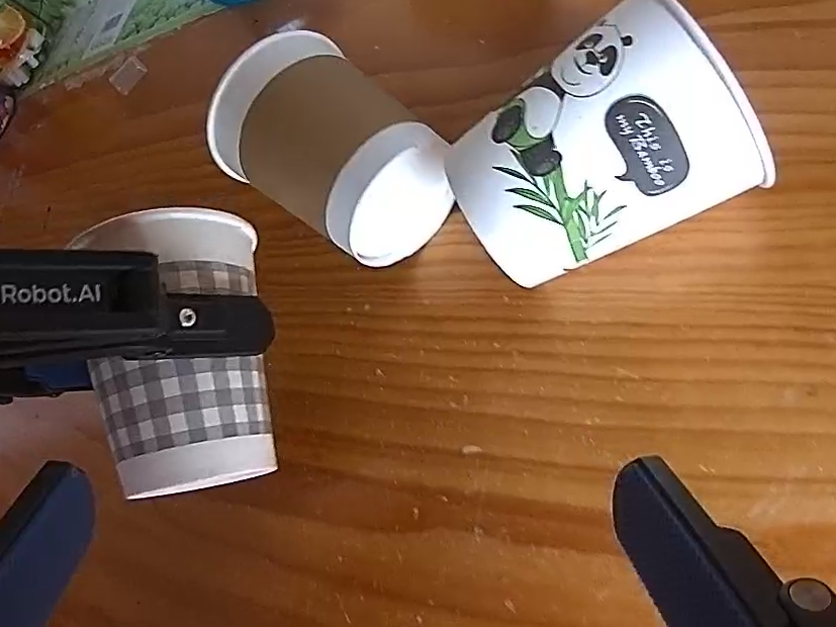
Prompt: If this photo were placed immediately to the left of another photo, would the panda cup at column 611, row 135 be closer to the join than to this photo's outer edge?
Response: yes

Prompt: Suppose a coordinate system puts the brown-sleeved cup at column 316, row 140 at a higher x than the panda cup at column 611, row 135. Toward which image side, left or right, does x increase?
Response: left

